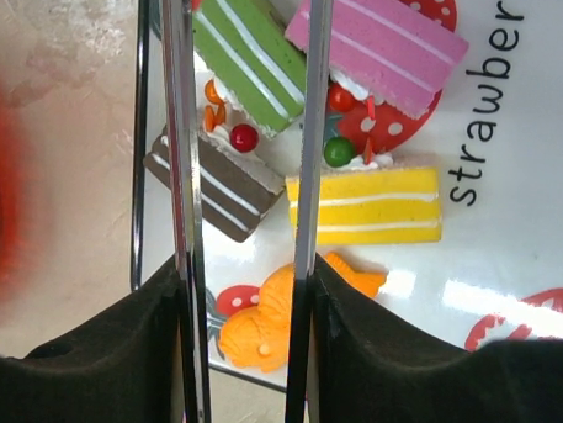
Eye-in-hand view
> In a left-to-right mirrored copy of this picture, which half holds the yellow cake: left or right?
left
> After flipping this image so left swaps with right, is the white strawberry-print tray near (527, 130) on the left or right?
left
